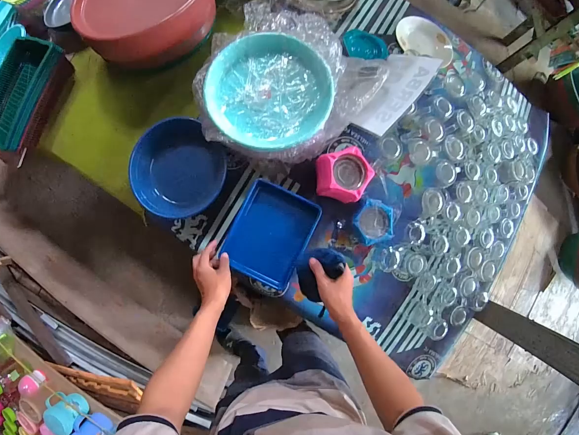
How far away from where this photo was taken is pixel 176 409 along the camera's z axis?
361 mm

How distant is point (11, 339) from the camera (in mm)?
667

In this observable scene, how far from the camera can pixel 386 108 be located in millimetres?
696

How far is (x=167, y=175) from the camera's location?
74.8 cm

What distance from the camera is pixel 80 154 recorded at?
2.564ft

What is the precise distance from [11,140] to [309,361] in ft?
3.56

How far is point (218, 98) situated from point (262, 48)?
16.7 cm

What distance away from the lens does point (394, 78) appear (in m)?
0.74

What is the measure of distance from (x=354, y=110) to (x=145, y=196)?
56.8cm

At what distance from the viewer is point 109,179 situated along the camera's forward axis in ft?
2.59

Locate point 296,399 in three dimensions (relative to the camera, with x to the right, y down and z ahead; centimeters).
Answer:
(2.1, 33.6, 49.1)

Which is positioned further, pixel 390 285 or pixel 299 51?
pixel 390 285

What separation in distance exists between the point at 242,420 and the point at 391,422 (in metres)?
0.27

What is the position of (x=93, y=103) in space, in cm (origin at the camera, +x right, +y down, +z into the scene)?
(-63.3, -39.7, 80.0)

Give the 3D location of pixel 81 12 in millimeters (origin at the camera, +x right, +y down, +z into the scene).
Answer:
(-549, -598, 551)

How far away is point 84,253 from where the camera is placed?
4.476 ft

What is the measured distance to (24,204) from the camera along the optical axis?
1.27 meters

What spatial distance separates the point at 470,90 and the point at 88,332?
1816 millimetres

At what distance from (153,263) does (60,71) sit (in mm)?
1017

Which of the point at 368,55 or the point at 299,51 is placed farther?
the point at 368,55
